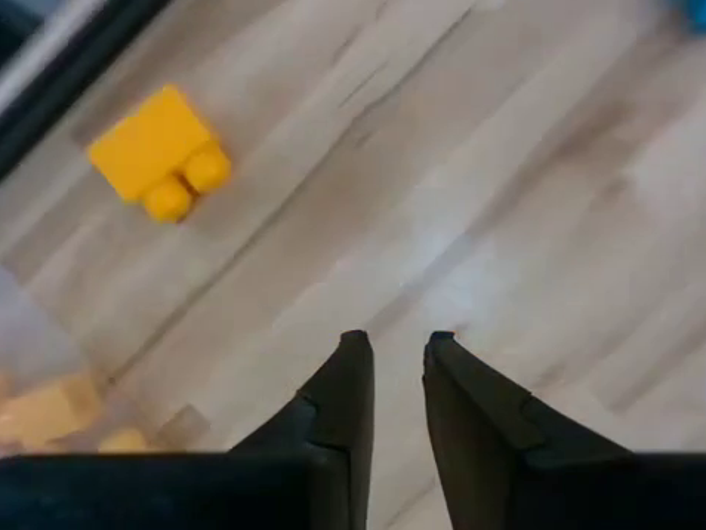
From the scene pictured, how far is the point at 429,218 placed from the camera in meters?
0.32

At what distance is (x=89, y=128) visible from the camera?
303 millimetres

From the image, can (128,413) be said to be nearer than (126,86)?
No

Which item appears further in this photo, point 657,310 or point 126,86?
point 657,310

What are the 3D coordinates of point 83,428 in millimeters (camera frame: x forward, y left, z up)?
(306, 173, -105)

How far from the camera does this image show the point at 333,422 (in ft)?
0.21

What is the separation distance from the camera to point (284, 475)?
0.114ft

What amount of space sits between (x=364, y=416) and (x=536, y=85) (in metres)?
0.29

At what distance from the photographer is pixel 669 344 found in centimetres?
33.0

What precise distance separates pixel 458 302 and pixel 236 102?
7.63 inches

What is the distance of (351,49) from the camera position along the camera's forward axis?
0.30m

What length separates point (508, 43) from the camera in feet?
0.99

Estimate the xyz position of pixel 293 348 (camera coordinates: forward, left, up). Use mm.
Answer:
(325, 40, -57)

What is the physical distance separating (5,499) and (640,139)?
1.188 feet

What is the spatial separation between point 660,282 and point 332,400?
331 millimetres

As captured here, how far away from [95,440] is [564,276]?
1.105ft

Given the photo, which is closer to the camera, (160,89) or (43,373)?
(160,89)

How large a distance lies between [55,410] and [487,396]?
12.11 inches

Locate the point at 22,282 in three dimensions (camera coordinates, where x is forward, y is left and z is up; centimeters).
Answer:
(31.5, 21.8, -1.1)

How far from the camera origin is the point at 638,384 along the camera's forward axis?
33.4cm

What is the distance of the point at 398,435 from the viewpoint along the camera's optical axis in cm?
33.5
